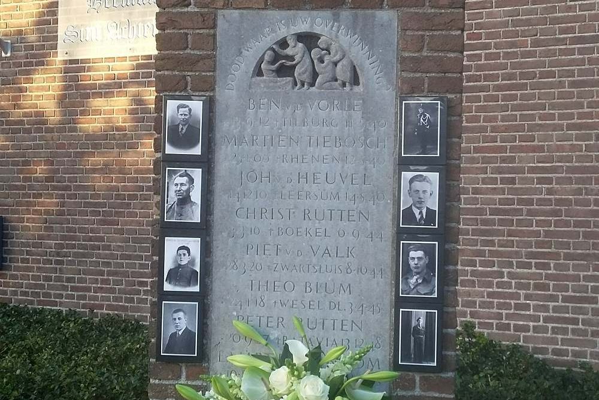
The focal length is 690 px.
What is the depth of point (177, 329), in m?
3.326
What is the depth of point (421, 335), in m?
3.223
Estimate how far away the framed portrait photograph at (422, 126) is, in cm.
323.0
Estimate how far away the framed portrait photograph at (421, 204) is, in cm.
322.7
